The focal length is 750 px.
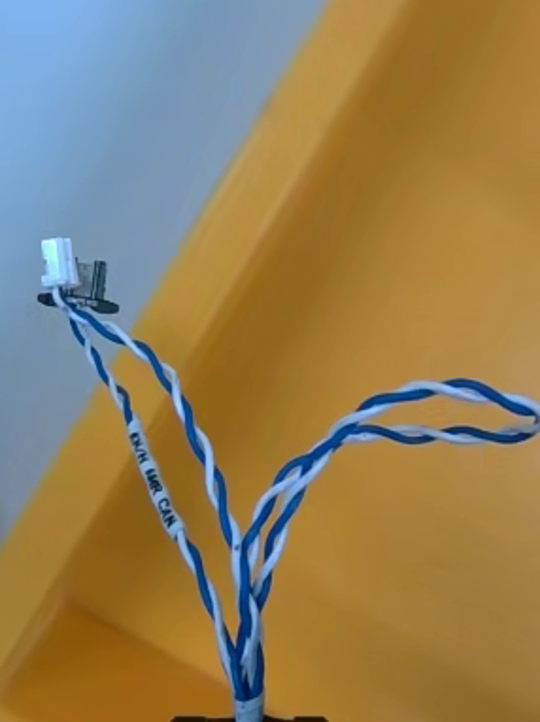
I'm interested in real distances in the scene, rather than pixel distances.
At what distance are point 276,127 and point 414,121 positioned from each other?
0.252 feet

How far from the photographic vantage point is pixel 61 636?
240 mm

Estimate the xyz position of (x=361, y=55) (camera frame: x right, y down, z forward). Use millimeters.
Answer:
(23, -78, 192)

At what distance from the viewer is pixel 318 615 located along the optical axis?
0.872 ft

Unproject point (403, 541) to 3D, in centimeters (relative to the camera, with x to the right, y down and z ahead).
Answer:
(4.7, 6.4, 26.5)

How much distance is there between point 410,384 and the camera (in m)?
0.26

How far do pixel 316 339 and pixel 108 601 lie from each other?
0.387 ft

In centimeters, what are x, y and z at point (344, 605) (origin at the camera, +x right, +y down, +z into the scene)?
(2.7, 8.8, 26.6)

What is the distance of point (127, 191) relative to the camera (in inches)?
9.77

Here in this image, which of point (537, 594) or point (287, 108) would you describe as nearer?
point (287, 108)

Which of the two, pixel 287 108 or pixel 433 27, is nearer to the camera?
pixel 287 108

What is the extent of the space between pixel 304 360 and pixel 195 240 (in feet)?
0.26

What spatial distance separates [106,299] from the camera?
25.0 cm

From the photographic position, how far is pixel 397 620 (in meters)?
0.27

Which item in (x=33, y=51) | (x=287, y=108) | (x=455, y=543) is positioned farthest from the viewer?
(x=455, y=543)

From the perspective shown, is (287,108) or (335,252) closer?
(287,108)

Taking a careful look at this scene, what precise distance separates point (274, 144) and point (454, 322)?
0.10 meters

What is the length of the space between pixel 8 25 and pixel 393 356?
0.17m

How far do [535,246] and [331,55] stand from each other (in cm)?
10.6

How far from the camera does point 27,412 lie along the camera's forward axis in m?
0.25

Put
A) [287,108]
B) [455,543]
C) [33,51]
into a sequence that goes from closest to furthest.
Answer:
[287,108]
[33,51]
[455,543]

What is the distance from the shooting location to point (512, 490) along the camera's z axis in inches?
10.41

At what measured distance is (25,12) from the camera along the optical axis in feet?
0.79
